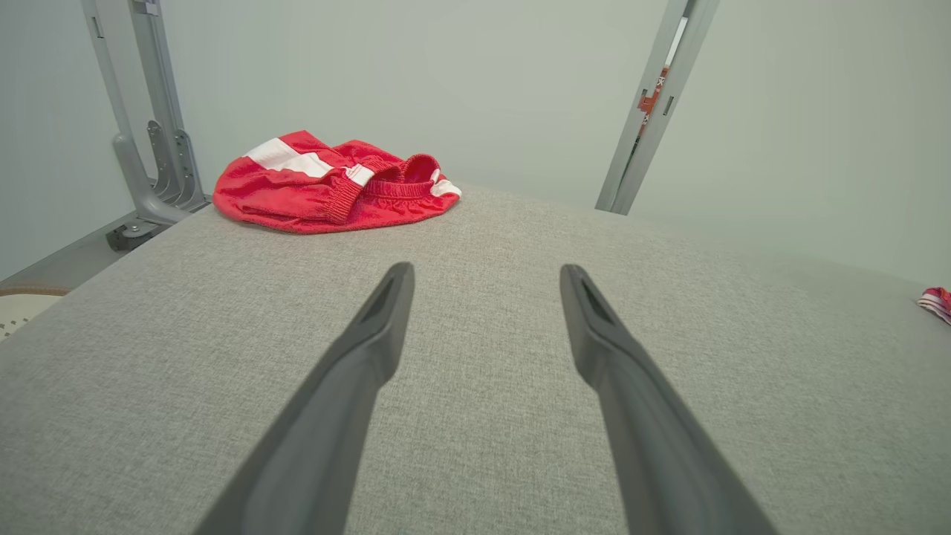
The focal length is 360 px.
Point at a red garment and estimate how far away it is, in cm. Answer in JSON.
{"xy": [308, 188], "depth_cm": 34.2}
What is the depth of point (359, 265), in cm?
29.4
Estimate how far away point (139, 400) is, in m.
0.183
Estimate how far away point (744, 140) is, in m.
0.688
